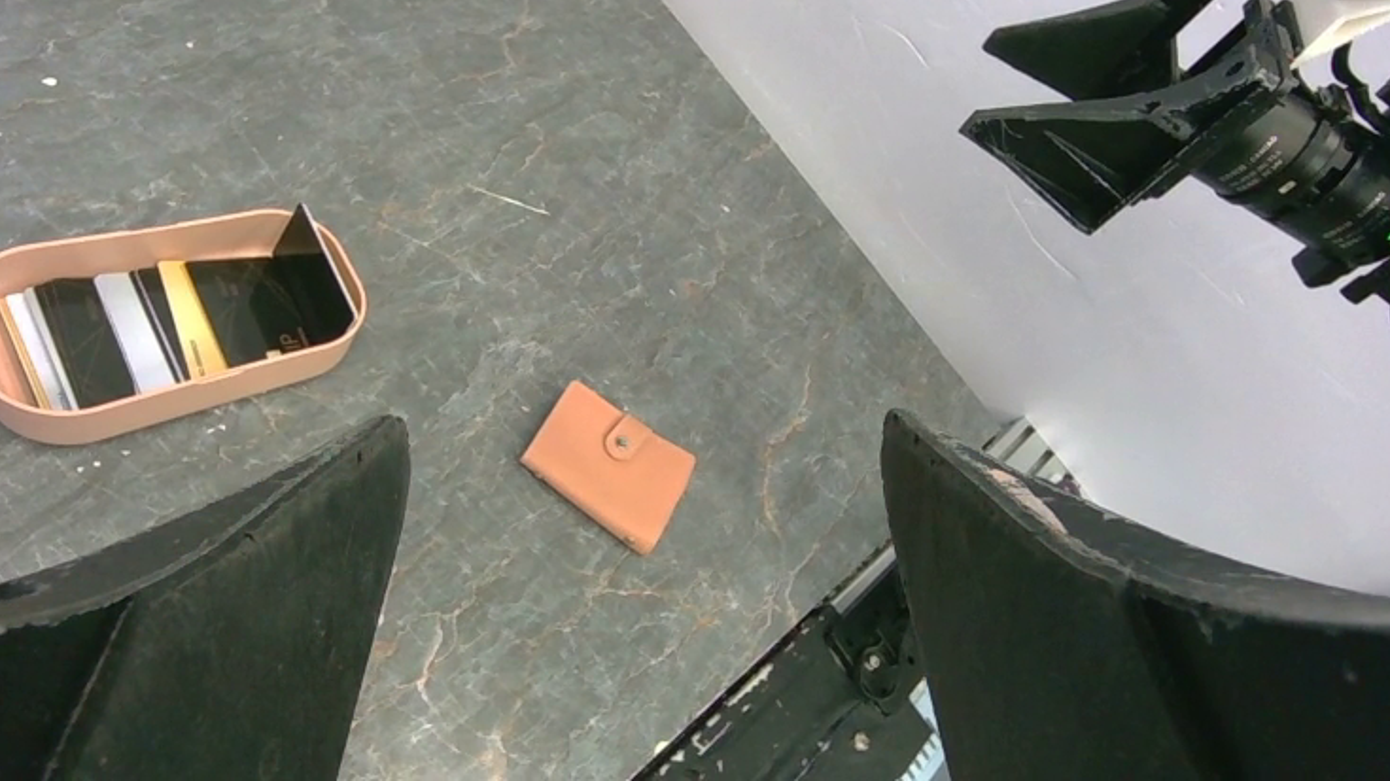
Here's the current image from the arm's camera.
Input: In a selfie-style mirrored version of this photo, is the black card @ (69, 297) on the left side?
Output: no
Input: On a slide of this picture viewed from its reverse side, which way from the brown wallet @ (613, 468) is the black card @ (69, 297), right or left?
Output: right
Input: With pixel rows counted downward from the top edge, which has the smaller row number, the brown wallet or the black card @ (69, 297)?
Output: the black card
